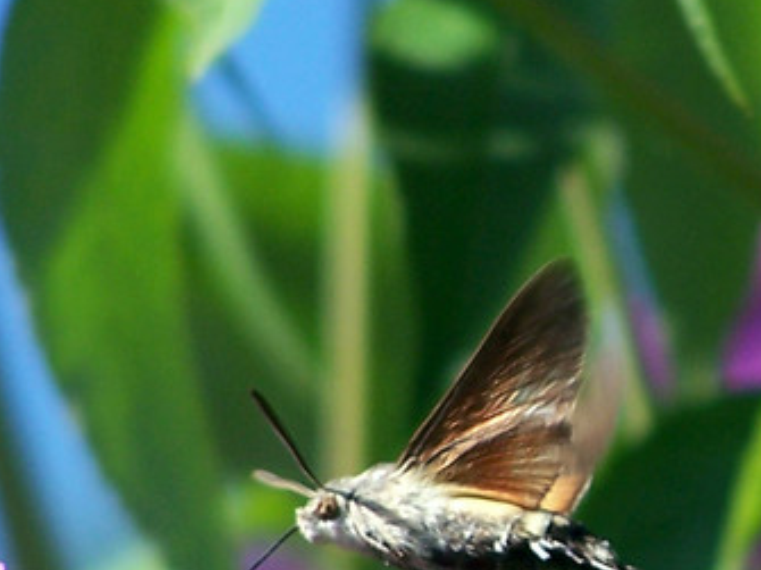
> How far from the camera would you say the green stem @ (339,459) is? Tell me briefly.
Its depth is about 0.487 metres.
